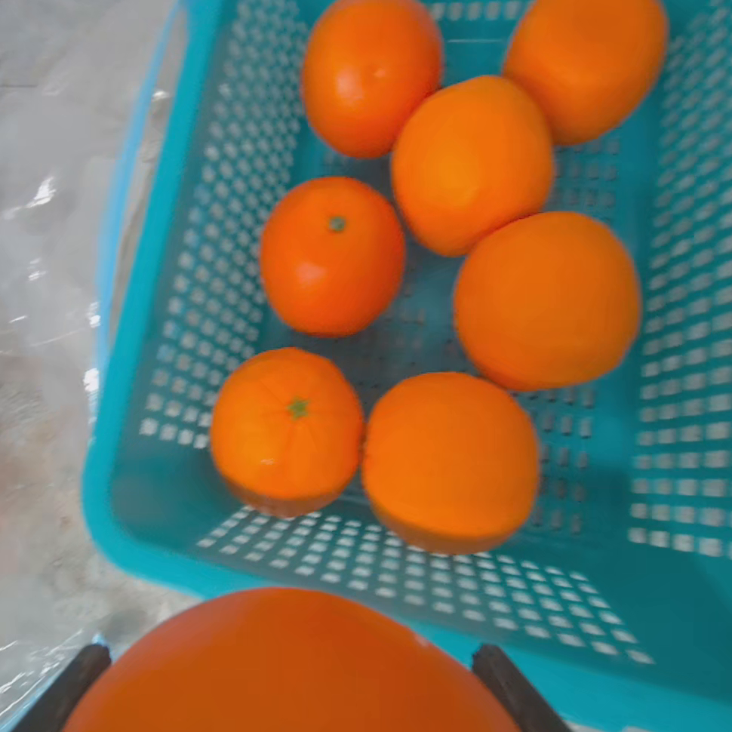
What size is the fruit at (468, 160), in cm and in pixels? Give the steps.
Physical span ~ 7.1 cm
Edge pixels: (431, 97), (505, 222)
Span in pixels = sqrt((505 - 431)**2 + (222 - 97)**2) = 145 px
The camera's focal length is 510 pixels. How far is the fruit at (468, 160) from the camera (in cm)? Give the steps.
Distance = focal length * physical span / span in pixels = 510 * 7.1 / 145 = 25.0 cm
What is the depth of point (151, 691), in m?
0.07
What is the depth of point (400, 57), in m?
0.26
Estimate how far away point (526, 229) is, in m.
0.23
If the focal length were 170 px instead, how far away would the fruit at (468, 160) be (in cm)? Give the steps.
Distance = focal length * physical span / span in pixels = 170 * 7.1 / 145 = 8.3 cm
